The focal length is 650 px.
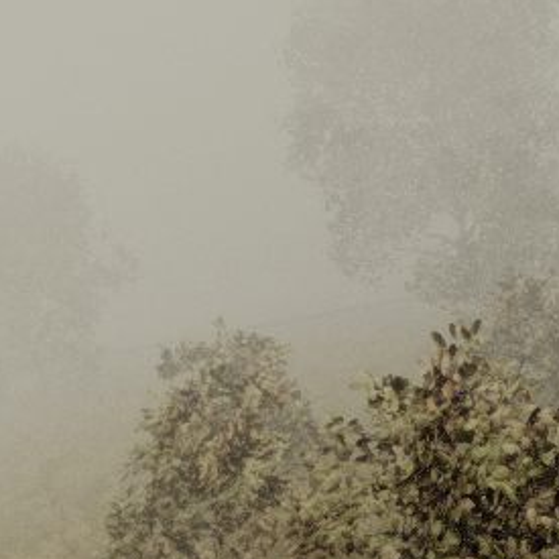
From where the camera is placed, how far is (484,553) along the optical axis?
4.96m

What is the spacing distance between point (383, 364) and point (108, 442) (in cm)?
1056

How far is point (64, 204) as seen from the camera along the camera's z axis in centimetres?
2996

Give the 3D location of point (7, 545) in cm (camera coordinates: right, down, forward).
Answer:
(-504, 500, 1200)

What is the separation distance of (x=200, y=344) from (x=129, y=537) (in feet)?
17.1

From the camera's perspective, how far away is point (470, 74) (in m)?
25.7

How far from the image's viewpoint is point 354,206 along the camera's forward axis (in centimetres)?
2664

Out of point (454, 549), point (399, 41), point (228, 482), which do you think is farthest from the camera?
point (399, 41)

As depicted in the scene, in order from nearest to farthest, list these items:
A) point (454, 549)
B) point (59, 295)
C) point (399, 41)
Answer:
point (454, 549) → point (399, 41) → point (59, 295)

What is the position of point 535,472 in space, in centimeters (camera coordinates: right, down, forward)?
(209, 158, 509)

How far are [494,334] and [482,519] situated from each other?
1069 centimetres

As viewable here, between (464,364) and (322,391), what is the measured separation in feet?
54.3

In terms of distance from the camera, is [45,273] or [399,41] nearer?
[399,41]

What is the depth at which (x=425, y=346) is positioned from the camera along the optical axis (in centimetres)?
2554

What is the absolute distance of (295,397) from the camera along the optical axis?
44.8ft

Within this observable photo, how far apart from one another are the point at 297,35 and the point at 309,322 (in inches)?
806

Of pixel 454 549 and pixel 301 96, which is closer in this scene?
pixel 454 549

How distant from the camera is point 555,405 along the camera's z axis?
48.9ft

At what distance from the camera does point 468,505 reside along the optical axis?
4.79 meters

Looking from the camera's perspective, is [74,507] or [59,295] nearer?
[74,507]

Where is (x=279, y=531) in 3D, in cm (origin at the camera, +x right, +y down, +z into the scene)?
(1, 335, 837)

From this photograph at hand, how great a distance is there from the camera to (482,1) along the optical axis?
25165mm

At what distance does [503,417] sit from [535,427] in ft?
1.01
